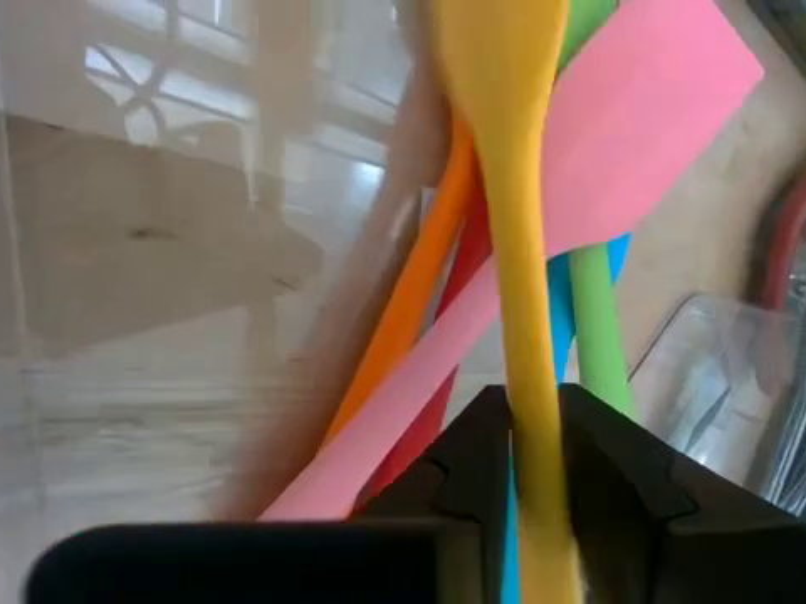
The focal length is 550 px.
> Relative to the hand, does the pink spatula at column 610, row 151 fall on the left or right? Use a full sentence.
To center on the pink spatula at column 610, row 151, the arm must translate right.
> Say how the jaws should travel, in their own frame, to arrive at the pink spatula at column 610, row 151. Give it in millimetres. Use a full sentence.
Measured from the fingertips in the gripper frame, the pink spatula at column 610, row 151 lies 18 millimetres right, 47 millimetres up and 25 millimetres forward.
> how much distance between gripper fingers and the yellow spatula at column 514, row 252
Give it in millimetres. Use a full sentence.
The distance from the fingertips to the yellow spatula at column 514, row 252 is 33 millimetres.
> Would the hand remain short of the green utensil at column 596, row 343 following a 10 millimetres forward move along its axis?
Yes
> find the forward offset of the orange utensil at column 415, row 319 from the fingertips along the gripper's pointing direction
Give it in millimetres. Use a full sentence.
The fingertips would draw even with the orange utensil at column 415, row 319 after a forward move of 25 millimetres.
